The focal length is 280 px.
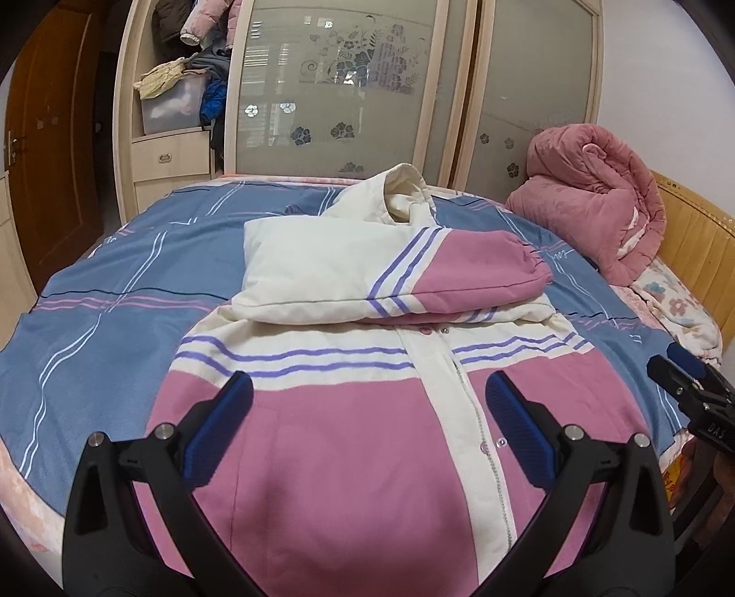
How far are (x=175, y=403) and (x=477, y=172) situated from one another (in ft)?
4.45

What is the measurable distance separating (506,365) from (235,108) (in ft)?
3.84

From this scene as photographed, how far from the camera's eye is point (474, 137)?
3.485 feet

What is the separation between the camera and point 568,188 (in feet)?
2.57

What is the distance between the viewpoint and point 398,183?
662mm

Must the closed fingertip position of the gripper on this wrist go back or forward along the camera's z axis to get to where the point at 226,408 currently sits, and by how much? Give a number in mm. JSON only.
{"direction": "back", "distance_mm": 47}

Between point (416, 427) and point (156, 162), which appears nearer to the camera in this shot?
point (416, 427)

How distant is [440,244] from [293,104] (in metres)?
0.90

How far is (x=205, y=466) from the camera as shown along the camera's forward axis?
6.3 centimetres

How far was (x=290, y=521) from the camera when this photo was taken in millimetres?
134

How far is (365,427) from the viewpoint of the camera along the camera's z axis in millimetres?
205

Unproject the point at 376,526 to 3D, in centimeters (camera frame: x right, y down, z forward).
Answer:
(0.5, 15.7, 14.1)

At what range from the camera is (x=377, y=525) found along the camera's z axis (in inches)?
5.62

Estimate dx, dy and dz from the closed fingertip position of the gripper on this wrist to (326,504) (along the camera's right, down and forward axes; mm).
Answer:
(-28, 108, 18)

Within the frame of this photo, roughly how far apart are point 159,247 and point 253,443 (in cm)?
40.9

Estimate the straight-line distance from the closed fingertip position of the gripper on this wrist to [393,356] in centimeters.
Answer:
15.6

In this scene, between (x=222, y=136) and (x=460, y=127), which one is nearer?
(x=222, y=136)

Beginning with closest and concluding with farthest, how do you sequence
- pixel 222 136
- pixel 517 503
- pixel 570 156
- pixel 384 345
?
1. pixel 517 503
2. pixel 384 345
3. pixel 570 156
4. pixel 222 136

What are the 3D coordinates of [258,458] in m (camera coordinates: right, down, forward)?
(-0.078, 0.117, 0.164)

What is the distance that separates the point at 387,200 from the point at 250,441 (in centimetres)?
56.0

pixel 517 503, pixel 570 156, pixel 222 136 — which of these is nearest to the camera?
pixel 517 503

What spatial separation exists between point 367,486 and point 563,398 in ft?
0.76

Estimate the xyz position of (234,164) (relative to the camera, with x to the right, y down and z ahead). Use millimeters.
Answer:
(-539, -515, 960)

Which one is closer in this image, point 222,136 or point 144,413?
point 144,413

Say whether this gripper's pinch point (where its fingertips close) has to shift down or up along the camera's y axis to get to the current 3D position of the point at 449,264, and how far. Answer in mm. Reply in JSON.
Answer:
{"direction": "up", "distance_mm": 72}

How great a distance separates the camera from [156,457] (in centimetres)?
5.0

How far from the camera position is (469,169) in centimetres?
115.2
